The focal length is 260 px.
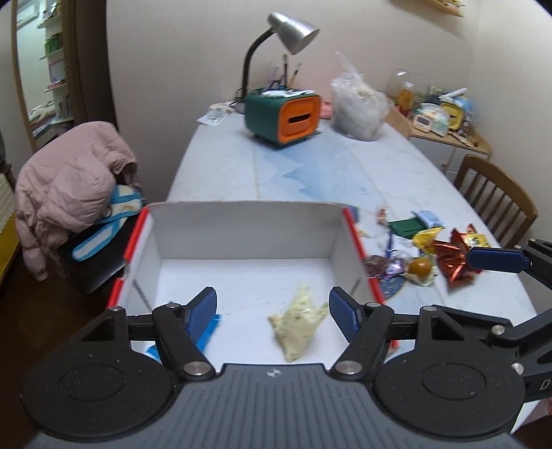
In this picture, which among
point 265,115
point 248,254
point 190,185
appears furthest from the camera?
point 265,115

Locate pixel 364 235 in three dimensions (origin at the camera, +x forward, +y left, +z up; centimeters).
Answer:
(47.0, -17.4, -1.0)

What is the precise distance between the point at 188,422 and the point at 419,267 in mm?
432

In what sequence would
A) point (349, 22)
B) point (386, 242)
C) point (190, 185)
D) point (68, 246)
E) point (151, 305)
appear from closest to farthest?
point (151, 305) → point (386, 242) → point (190, 185) → point (68, 246) → point (349, 22)

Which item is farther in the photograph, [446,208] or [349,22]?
[349,22]

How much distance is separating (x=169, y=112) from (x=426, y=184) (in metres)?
1.086

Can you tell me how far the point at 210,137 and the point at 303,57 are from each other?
60.1 centimetres

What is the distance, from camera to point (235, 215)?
0.353 metres

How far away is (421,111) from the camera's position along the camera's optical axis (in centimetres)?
93.2

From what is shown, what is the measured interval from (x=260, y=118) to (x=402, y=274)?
0.525 meters

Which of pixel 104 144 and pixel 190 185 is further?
pixel 104 144

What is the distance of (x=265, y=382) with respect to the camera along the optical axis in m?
0.055

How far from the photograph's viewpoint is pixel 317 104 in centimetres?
69.3

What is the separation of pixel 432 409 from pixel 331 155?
71.3 centimetres

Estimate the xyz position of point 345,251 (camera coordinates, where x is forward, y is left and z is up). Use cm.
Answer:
(34.2, -9.9, -2.8)

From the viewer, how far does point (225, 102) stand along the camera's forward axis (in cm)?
104.9

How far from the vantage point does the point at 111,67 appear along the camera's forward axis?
82.8 centimetres

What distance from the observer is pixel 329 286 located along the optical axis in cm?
38.0

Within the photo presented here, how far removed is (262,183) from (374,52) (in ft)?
3.070

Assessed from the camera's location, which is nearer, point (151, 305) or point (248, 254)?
point (151, 305)

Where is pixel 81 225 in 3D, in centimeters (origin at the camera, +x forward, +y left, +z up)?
(71.5, 66.1, 1.7)

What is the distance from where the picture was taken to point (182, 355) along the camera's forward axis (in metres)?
0.065

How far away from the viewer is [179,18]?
74.8 cm
